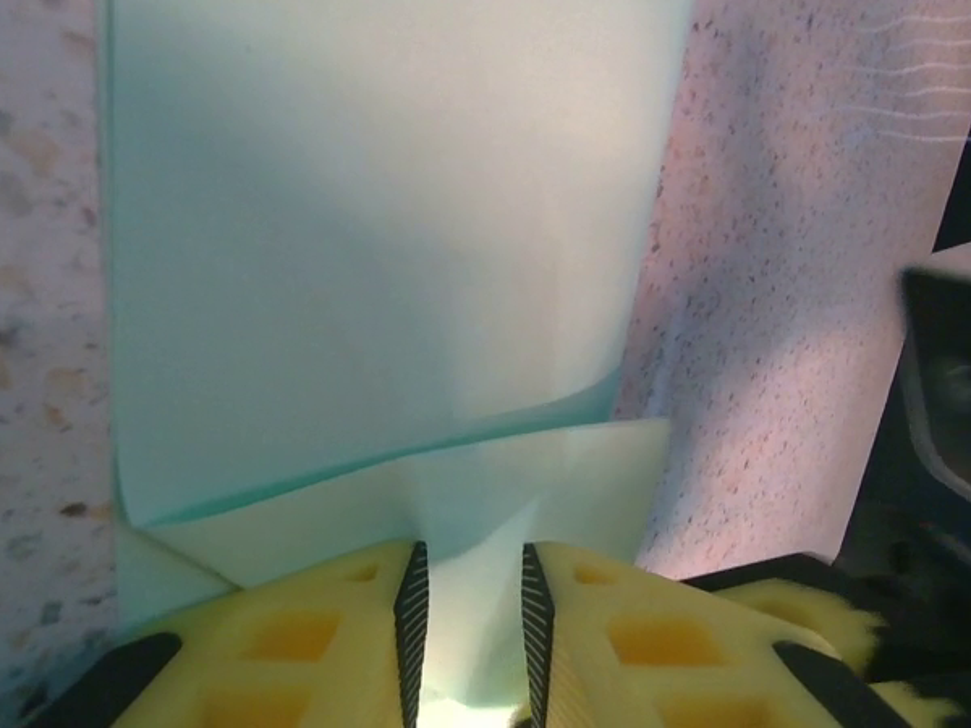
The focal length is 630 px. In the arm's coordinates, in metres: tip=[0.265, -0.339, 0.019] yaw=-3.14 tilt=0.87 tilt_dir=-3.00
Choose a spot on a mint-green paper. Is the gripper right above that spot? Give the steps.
Mint-green paper: at (381, 160)
Spot straight below the gripper: (434, 546)
Offset right in the picture ≈ -0.006 m
Offset up in the picture ≈ 0.058 m
Picture right, in the arm's axes = (cos(yaw), sin(yaw)) = (cos(-3.14), sin(-3.14)) = (-1.000, -0.002)
Picture up, in the arm's axes = (-sin(yaw), cos(yaw)) = (0.002, -1.000)
Move = offset right × picture right + offset up × picture up = -0.006 × (-1.000, -0.002) + 0.058 × (0.002, -1.000) = (0.006, -0.058) m
Target = tip + move = (0.265, -0.339) + (0.006, -0.058) = (0.271, -0.397) m
Length of the move = √(0.006² + (-0.058)²) = 0.058 m
Lined up (within 0.02 m)? 0.058 ≥ 0.02, so no
